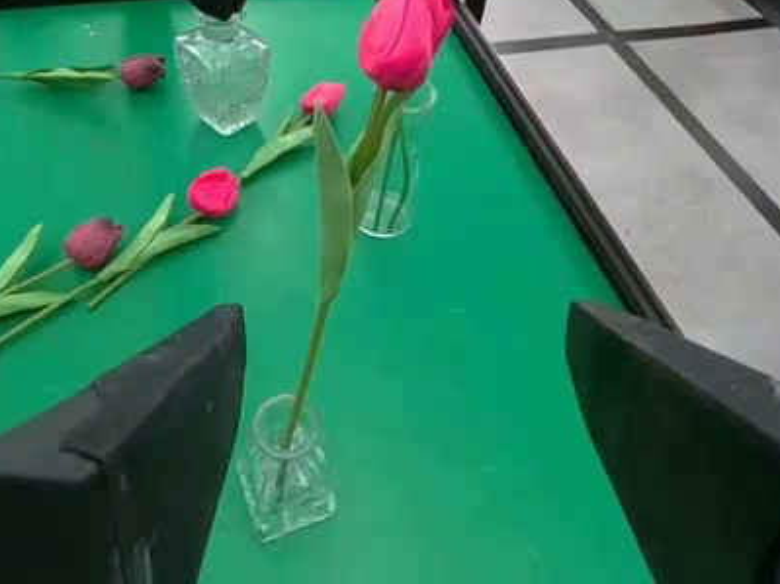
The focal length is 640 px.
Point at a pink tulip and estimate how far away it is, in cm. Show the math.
Position in the image: (407, 26)
Edges: (370, 15), (438, 46)
Size in the image = √((438 − 370)² + (46 − 15)²) = 75 px
True size ≈ 2.9 cm
Distance from the camera = focal length × true size ÷ size in the image = 640 × 2.9 ÷ 75 = 24.7 cm
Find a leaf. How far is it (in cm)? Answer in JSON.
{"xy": [130, 252], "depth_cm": 50.9}
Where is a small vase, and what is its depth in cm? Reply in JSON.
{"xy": [286, 483], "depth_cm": 38.4}
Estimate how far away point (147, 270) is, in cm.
51.8
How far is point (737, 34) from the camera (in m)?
2.386
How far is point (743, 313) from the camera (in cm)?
156.6
